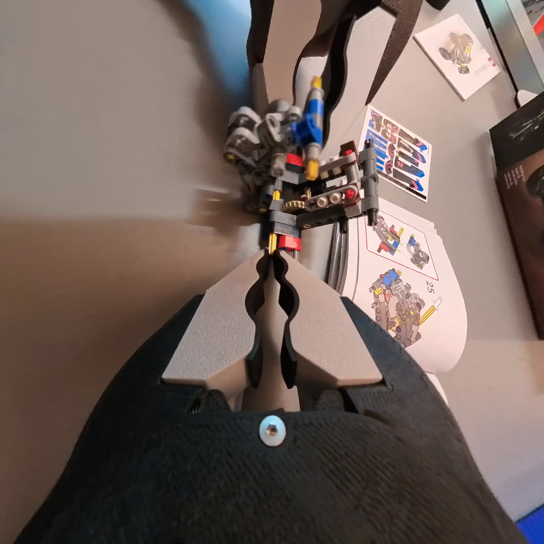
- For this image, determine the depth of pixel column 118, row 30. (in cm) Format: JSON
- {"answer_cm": 16.0}
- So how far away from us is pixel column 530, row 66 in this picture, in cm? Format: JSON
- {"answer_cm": 39.3}
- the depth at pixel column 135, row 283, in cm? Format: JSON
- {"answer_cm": 12.7}
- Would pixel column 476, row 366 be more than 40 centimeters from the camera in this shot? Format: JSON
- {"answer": false}
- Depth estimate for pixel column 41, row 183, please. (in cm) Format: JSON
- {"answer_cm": 12.4}
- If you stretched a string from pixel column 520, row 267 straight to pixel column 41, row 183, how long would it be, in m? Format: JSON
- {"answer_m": 0.414}
